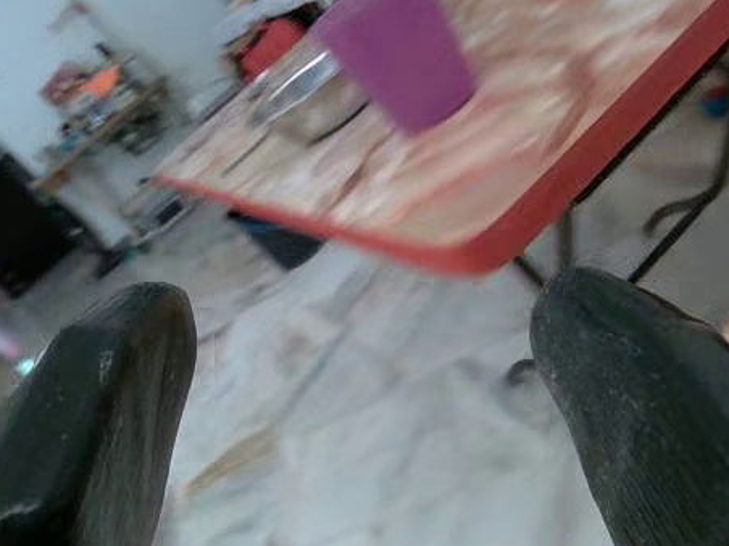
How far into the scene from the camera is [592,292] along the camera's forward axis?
0.09 m

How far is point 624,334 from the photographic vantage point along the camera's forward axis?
77 millimetres

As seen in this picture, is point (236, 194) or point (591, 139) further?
point (236, 194)

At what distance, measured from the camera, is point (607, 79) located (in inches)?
11.39

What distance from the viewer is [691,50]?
285 mm

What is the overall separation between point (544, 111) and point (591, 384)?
23.8 cm

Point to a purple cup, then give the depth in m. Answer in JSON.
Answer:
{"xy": [412, 41], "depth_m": 0.348}

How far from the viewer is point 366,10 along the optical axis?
0.33m

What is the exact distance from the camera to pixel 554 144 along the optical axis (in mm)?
272

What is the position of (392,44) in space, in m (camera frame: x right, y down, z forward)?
(0.015, -0.122, 0.345)

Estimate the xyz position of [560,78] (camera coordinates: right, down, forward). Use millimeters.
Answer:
(95, -95, 321)

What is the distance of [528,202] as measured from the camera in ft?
0.85

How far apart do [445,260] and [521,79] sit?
0.14 meters

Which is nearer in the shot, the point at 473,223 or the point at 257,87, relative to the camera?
the point at 473,223

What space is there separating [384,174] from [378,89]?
0.05 m

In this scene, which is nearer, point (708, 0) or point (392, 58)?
point (708, 0)

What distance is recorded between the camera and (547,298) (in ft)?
0.33
